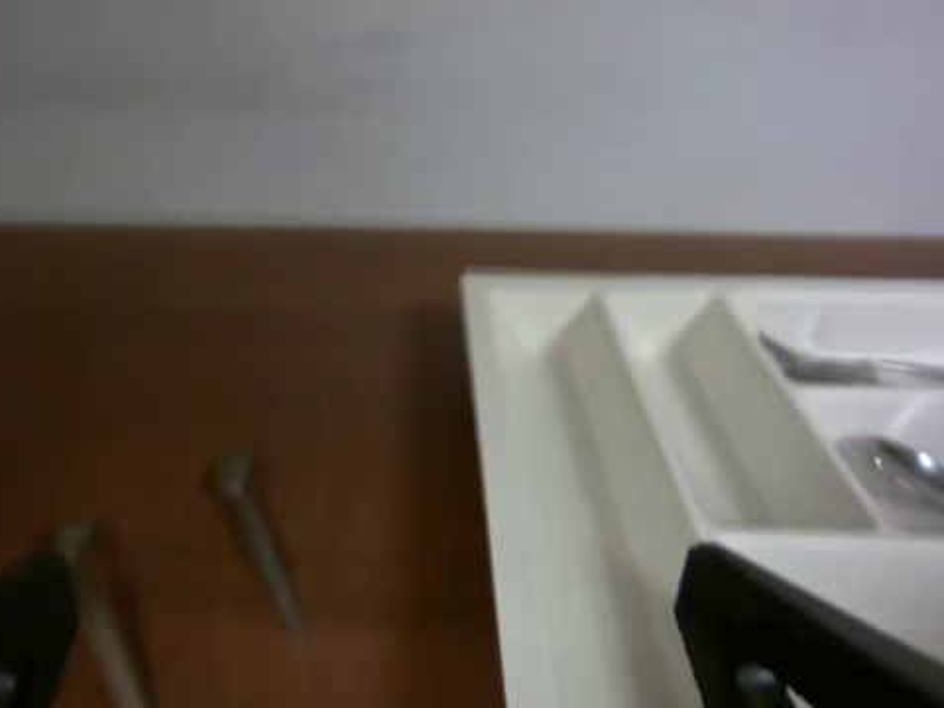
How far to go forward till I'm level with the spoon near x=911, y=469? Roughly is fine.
Estimated 22 cm.
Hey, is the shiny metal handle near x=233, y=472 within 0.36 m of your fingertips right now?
Yes.
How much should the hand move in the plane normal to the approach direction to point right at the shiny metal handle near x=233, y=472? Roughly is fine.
Go 8 cm left and 14 cm down.
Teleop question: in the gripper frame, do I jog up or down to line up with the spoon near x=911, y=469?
The gripper should go down.
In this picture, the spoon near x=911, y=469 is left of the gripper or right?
Hmm, right.
